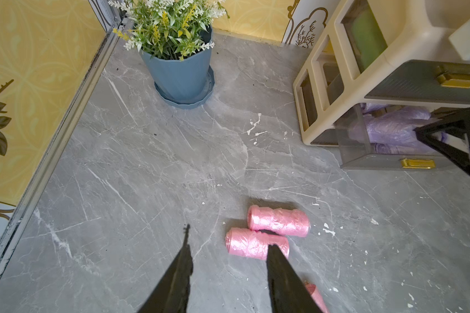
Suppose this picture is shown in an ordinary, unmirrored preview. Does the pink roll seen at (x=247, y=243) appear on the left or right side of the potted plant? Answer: right
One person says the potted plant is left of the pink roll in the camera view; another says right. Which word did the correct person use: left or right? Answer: left
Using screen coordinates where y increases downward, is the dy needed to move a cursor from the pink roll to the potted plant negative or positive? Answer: negative
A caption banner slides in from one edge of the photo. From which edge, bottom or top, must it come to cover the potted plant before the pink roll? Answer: top
